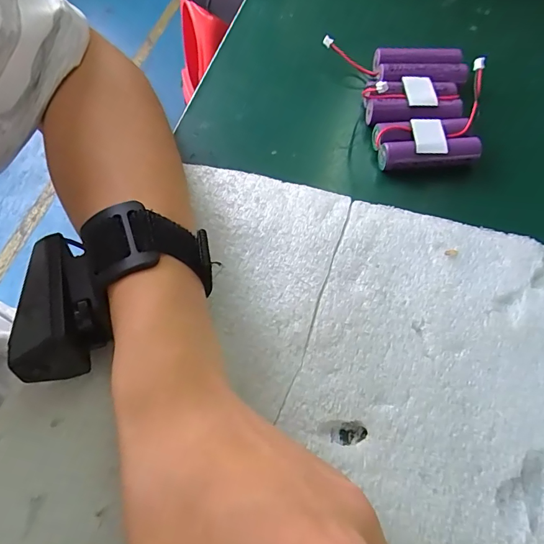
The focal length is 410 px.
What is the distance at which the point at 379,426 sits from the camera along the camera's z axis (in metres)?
0.197

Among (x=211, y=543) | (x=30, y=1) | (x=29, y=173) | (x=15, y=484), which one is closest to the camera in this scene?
(x=211, y=543)

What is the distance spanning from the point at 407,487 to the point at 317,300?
0.098m

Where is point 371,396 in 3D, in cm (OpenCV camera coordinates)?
(5.0, 6.2, 20.3)

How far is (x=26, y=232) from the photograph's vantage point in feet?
3.666

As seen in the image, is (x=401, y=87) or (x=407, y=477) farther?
(x=401, y=87)

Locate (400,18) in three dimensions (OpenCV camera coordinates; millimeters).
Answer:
(128, -253, 408)

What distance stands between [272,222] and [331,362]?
3.55 inches

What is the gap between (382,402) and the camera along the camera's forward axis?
20.2cm

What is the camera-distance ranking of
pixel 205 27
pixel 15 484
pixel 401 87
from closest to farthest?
1. pixel 15 484
2. pixel 401 87
3. pixel 205 27

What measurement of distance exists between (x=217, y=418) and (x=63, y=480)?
93mm

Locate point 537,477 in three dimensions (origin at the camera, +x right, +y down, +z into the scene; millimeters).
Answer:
(123, 95, 189)

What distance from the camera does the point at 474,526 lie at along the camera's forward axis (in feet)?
0.583

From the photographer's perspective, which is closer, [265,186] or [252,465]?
[252,465]

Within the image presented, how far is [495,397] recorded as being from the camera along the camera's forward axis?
0.666 feet

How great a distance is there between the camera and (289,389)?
20.4cm

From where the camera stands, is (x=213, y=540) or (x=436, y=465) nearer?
(x=213, y=540)

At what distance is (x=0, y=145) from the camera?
233 millimetres

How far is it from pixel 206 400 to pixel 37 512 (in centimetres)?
10.0

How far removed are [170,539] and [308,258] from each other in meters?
0.153

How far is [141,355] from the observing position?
0.146 metres

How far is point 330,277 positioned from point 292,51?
24.1cm

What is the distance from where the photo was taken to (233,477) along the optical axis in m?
0.126
